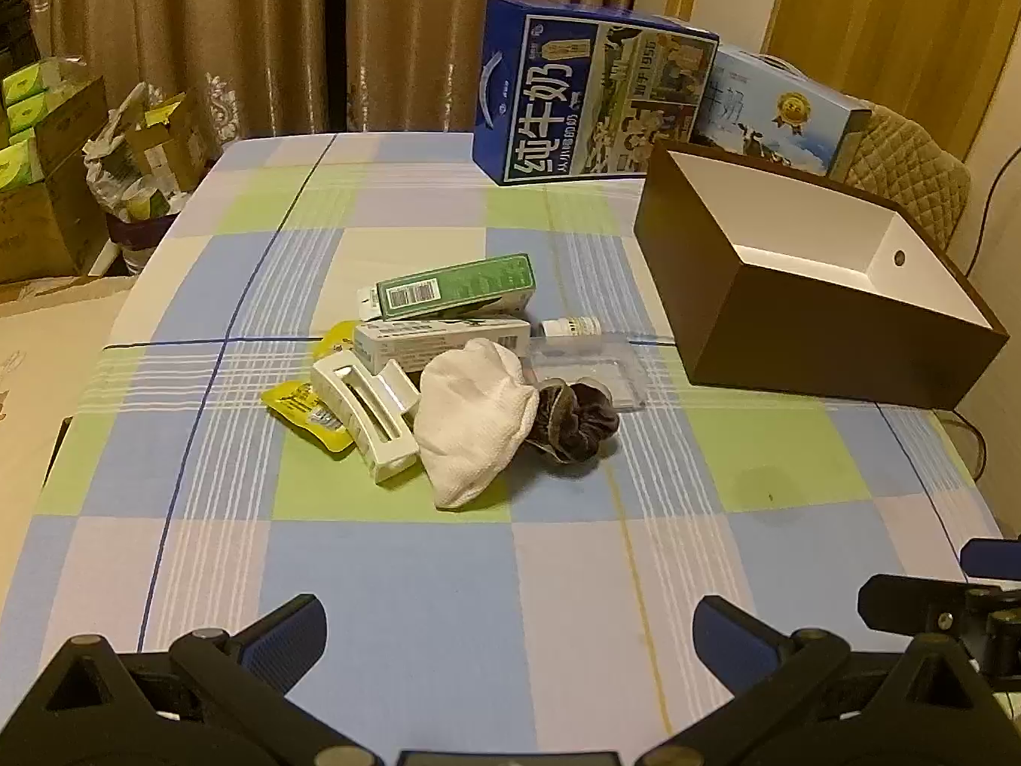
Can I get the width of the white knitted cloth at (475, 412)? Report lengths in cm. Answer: Probably around 7.8 centimetres.
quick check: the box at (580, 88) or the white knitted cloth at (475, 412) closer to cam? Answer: The closer one is the white knitted cloth.
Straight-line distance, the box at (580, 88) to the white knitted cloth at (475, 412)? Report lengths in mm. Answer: Roughly 465 millimetres in a straight line.
